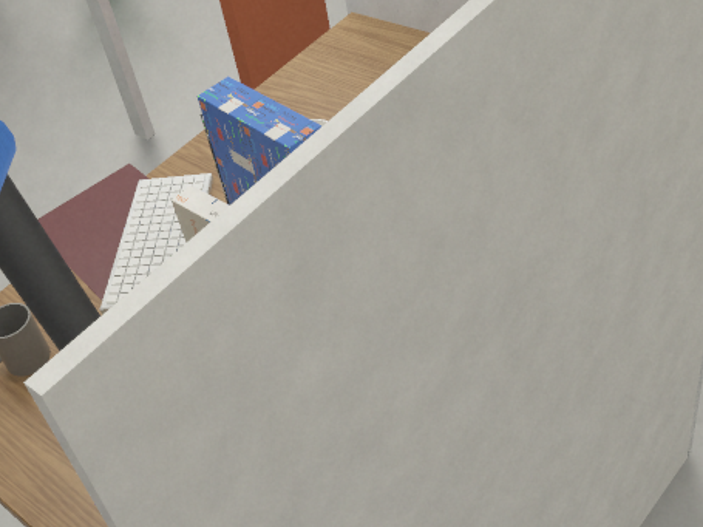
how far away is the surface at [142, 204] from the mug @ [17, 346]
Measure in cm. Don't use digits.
Thirty-five centimetres.

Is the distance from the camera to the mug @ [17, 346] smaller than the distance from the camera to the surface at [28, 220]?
Nope.

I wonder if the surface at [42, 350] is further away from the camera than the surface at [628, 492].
Nope.

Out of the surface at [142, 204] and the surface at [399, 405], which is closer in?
The surface at [399, 405].

